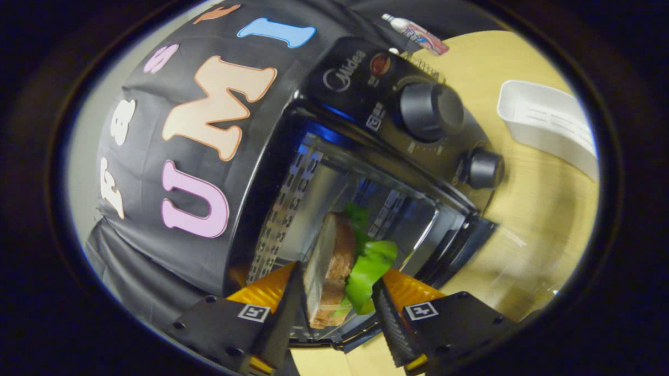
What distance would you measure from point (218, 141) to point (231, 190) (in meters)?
0.189

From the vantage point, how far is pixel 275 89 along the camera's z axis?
0.473m

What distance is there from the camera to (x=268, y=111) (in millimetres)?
490

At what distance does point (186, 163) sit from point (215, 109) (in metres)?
0.220

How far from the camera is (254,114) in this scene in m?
0.479

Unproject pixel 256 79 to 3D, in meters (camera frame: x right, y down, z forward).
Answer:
(-0.252, -0.404, 0.443)

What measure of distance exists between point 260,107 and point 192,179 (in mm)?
335

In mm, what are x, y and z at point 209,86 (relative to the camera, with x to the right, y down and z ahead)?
(-415, -387, 391)

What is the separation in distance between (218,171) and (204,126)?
0.589ft

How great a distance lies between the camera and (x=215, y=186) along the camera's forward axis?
0.502 meters

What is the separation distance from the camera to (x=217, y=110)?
43.2 centimetres

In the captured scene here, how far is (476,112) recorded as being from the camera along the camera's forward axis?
0.564 feet

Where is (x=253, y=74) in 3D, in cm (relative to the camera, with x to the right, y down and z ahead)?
(-26.6, -42.4, 43.3)

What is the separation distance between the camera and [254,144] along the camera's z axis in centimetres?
50.7

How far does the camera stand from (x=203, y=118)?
423mm

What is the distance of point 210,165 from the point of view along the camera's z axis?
1.564 ft
